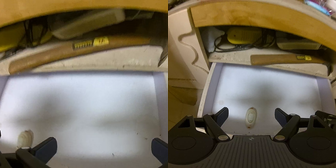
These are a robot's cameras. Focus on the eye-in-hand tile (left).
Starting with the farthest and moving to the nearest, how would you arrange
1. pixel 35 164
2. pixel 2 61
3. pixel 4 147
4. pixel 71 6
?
pixel 2 61 → pixel 4 147 → pixel 71 6 → pixel 35 164

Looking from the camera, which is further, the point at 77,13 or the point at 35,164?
the point at 77,13

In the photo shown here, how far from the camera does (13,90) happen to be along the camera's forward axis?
36.4 cm

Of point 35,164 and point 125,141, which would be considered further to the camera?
point 125,141

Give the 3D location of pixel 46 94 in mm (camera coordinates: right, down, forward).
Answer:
(-88, 24, 335)

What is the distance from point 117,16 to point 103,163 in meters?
0.26

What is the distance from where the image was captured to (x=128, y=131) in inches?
10.19

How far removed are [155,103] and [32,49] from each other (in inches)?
11.46

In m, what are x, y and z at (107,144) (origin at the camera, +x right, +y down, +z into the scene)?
(0.042, 0.111, 0.252)

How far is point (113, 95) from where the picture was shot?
30.7cm

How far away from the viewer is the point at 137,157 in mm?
228

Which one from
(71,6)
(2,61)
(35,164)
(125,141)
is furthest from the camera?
(2,61)

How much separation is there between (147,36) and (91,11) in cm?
11.2

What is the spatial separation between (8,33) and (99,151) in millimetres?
305

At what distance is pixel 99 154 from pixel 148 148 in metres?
0.09

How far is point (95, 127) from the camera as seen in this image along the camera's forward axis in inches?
10.79

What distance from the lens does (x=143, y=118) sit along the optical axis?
267mm

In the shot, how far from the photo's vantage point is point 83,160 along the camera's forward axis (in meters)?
0.24

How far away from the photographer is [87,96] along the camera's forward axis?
31.5 centimetres

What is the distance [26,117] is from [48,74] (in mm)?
119

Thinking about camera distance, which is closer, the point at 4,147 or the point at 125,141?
the point at 125,141

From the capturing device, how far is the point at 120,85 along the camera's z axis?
1.043 ft

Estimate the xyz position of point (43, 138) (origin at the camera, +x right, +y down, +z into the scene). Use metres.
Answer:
(-0.086, 0.108, 0.279)
